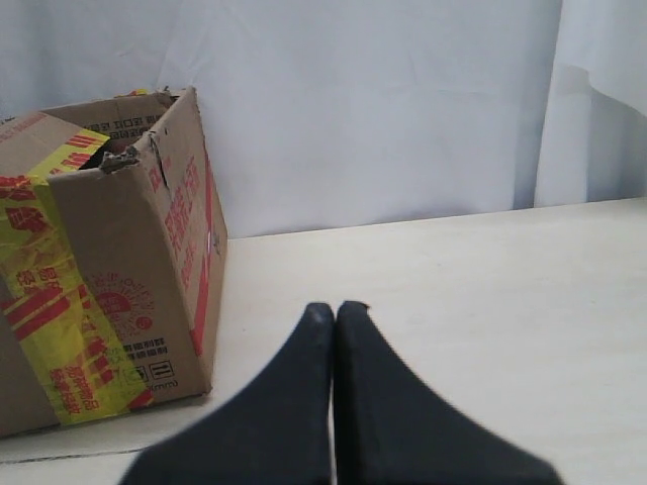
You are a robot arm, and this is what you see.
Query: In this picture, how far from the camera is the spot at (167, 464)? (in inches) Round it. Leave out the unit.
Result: 2
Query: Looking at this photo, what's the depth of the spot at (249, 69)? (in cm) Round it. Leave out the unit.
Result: 65
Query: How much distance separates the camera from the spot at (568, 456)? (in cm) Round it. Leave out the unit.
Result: 35
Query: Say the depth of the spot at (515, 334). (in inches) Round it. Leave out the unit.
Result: 19
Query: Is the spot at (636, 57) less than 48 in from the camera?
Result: yes
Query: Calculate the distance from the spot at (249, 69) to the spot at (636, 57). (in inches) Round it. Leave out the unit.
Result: 19
